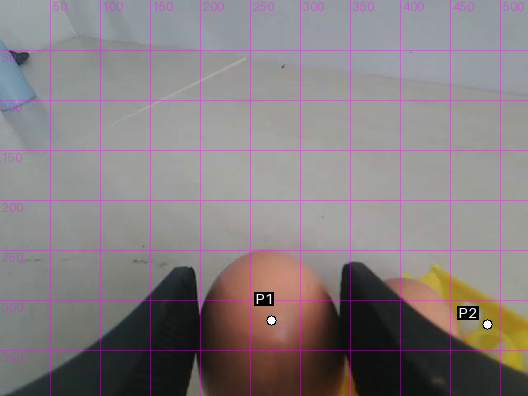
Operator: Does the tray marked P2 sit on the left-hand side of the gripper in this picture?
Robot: No
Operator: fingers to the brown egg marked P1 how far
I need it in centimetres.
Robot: 1.7
